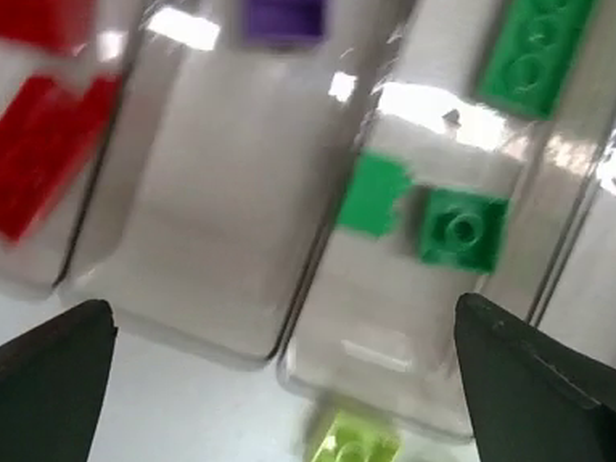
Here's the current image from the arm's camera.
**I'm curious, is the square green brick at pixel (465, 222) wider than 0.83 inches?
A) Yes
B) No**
A)

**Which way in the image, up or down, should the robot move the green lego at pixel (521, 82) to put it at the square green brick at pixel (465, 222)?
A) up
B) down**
B)

